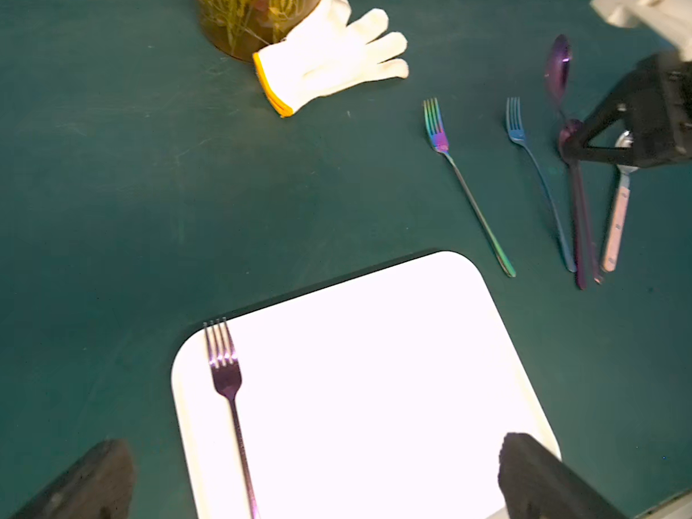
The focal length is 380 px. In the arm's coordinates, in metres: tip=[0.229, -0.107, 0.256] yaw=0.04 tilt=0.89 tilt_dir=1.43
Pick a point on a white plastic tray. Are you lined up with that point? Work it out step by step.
White plastic tray: at (386, 391)
Going straight down, the gripper lands at: (255, 408)
Offset right in the image: about 0.114 m
Offset up in the image: about 0.011 m
Image right, in the arm's axes = (cos(yaw), sin(yaw)) = (cos(0.04), sin(0.04)) = (0.999, 0.040)
Image up, in the arm's axes = (-sin(yaw), cos(yaw)) = (-0.040, 0.999)
Move = offset right * image right + offset up * image up = 0.114 * (0.999, 0.040) + 0.011 * (-0.040, 0.999) = (0.113, 0.016) m
Target = tip + move = (0.229, -0.107) + (0.113, 0.016) = (0.342, -0.091) m
Length of the move = sqrt(0.113^2 + 0.016^2) = 0.114 m
Lined up (within 0.02 m)? 0.114 >= 0.02, so no
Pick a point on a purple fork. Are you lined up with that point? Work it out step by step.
Purple fork: at (223, 358)
Going straight down, the gripper lands at: (255, 408)
Offset right in the image: about -0.030 m
Offset up in the image: about 0.035 m
Image right, in the arm's axes = (cos(yaw), sin(yaw)) = (cos(0.04), sin(0.04)) = (0.999, 0.040)
Image up, in the arm's axes = (-sin(yaw), cos(yaw)) = (-0.040, 0.999)
Move = offset right * image right + offset up * image up = -0.030 * (0.999, 0.040) + 0.035 * (-0.040, 0.999) = (-0.031, 0.034) m
Target = tip + move = (0.229, -0.107) + (-0.031, 0.034) = (0.198, -0.073) m
Length of the move = sqrt((-0.031)^2 + 0.034^2) = 0.046 m
Lined up (within 0.02 m)? 0.046 >= 0.02, so no
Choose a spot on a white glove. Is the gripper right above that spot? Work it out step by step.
White glove: at (329, 55)
Going straight down, the gripper lands at: (255, 408)
Offset right in the image: about 0.062 m
Offset up in the image: about 0.338 m
Image right, in the arm's axes = (cos(yaw), sin(yaw)) = (cos(0.04), sin(0.04)) = (0.999, 0.040)
Image up, in the arm's axes = (-sin(yaw), cos(yaw)) = (-0.040, 0.999)
Move = offset right * image right + offset up * image up = 0.062 * (0.999, 0.040) + 0.338 * (-0.040, 0.999) = (0.048, 0.340) m
Target = tip + move = (0.229, -0.107) + (0.048, 0.340) = (0.277, 0.233) m
Length of the move = sqrt(0.048^2 + 0.340^2) = 0.343 m
Lined up (within 0.02 m)? 0.343 >= 0.02, so no
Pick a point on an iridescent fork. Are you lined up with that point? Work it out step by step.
Iridescent fork: at (435, 129)
Going straight down, the gripper lands at: (255, 408)
Offset right in the image: about 0.191 m
Offset up in the image: about 0.276 m
Image right, in the arm's axes = (cos(yaw), sin(yaw)) = (cos(0.04), sin(0.04)) = (0.999, 0.040)
Image up, in the arm's axes = (-sin(yaw), cos(yaw)) = (-0.040, 0.999)
Move = offset right * image right + offset up * image up = 0.191 * (0.999, 0.040) + 0.276 * (-0.040, 0.999) = (0.180, 0.283) m
Target = tip + move = (0.229, -0.107) + (0.180, 0.283) = (0.409, 0.176) m
Length of the move = sqrt(0.180^2 + 0.283^2) = 0.335 m
Lined up (within 0.02 m)? 0.335 >= 0.02, so no
